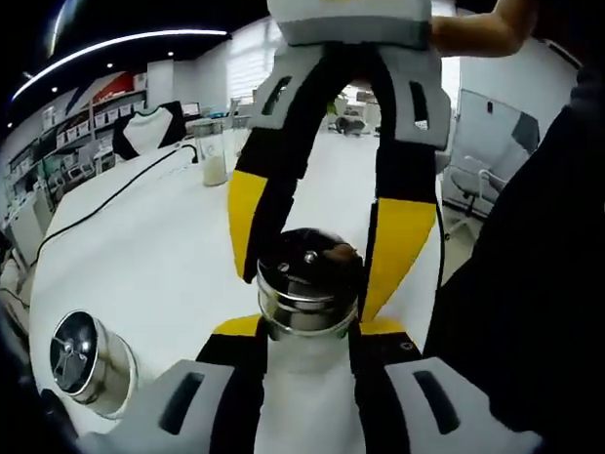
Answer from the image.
### Which is farther from the spot the photo was taken from, the white table at 138,247 or the seasoning bottle at 308,278?
white table

### From where this photo was taken, how far away is the spot at pixel 428,140, in mm?
59

### If I'm looking through this camera, how far away is the spot at pixel 334,242, in mm?
87

### How far off is the spot at pixel 484,187 from whoever took this picture, in mm?
1171

### Could you work out the distance between the seasoning bottle at 308,278 and the white table at 138,247, in mm?
258

### Distance from camera to the spot at pixel 208,258: does it exceed 500mm? (yes/no)
No.

### Please verify whether the lens is less than 400mm from the spot at pixel 143,219. (yes/no)
Yes.

